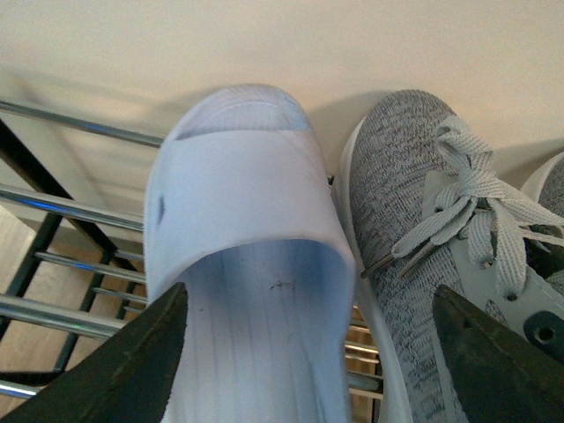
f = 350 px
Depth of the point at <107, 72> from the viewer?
23.9 centimeters.
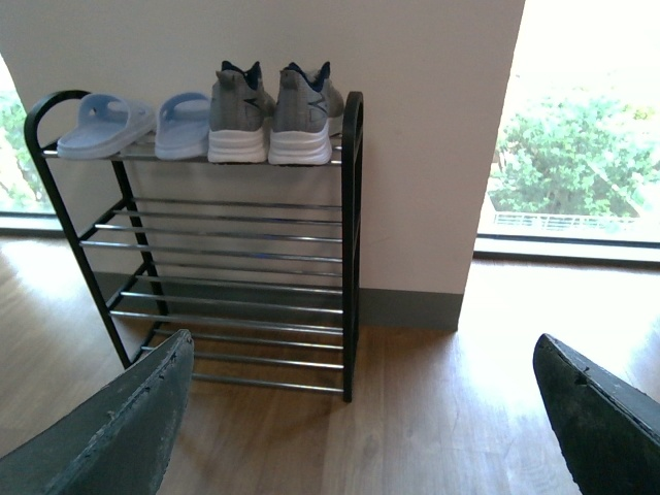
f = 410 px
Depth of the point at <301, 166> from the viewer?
57.9 centimeters.
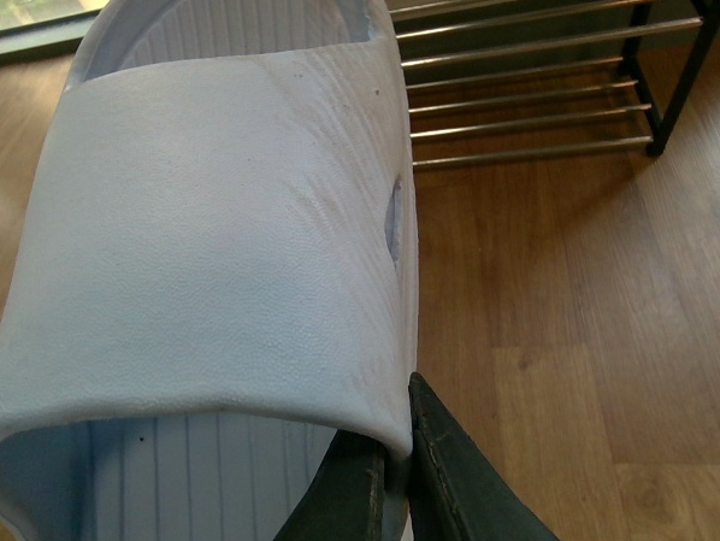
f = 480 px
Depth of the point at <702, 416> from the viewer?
45.7 centimeters.
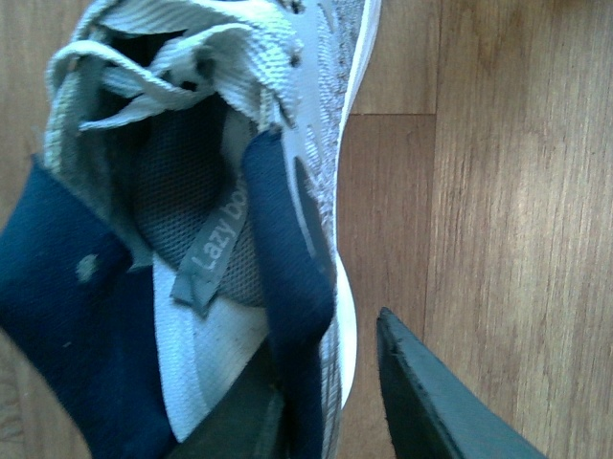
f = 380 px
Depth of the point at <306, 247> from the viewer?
6.6 centimeters.
